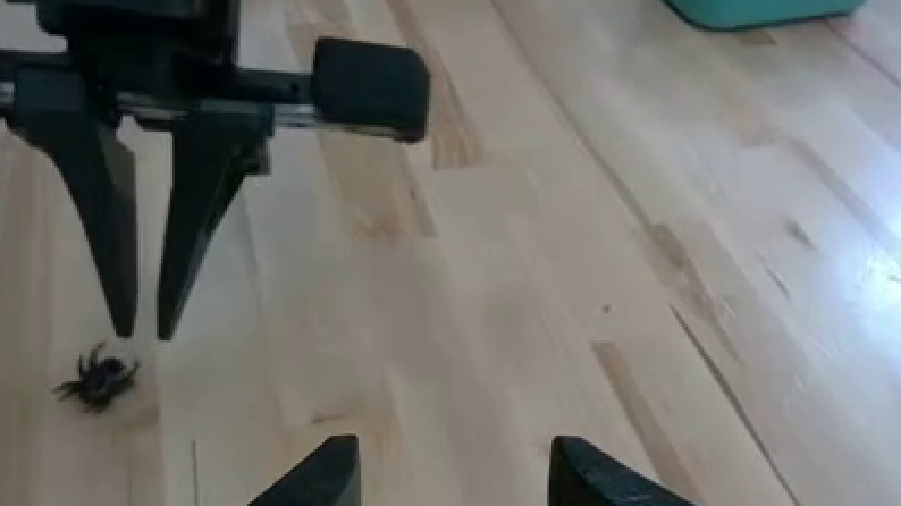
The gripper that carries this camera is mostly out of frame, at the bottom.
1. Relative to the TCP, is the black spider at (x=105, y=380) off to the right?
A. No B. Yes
A
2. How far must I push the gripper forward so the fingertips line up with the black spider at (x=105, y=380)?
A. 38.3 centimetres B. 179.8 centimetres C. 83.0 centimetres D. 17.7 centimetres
D
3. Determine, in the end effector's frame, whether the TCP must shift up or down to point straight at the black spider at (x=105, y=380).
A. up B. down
B
